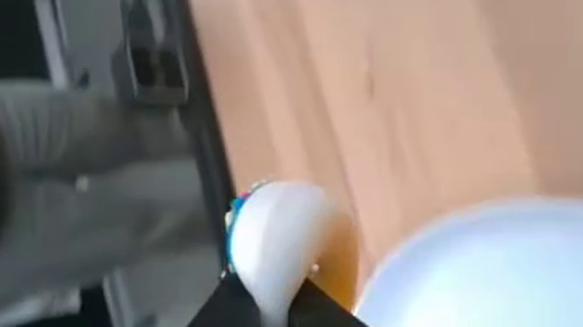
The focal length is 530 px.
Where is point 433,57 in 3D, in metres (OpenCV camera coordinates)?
(0.068, -0.052, 0.271)

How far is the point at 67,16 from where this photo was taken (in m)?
2.037

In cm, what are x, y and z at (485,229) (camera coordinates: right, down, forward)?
(8.5, 3.0, 24.4)

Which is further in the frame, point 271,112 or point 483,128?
point 271,112

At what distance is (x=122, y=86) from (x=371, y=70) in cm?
16.9

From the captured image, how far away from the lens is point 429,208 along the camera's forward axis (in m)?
0.275

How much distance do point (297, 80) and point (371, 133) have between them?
2.49 inches

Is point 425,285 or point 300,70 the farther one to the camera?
point 300,70

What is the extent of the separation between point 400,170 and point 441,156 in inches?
0.92

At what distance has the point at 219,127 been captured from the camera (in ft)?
1.249

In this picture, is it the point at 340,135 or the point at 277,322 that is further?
the point at 340,135

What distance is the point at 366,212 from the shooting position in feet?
0.984

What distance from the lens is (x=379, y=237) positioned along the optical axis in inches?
11.61

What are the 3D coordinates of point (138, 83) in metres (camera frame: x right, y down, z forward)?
(-0.103, -0.054, 0.344)

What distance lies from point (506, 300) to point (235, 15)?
244mm

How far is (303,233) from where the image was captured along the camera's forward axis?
9.6cm

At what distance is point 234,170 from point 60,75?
1.923 metres

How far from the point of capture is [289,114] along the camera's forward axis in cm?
33.6

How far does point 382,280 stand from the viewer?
10.82 inches

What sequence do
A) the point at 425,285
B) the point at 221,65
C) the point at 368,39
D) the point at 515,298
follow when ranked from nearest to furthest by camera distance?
the point at 515,298 → the point at 425,285 → the point at 368,39 → the point at 221,65

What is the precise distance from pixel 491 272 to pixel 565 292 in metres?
0.030

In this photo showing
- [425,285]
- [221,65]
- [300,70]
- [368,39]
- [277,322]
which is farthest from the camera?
[221,65]

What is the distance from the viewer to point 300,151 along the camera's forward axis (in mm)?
330
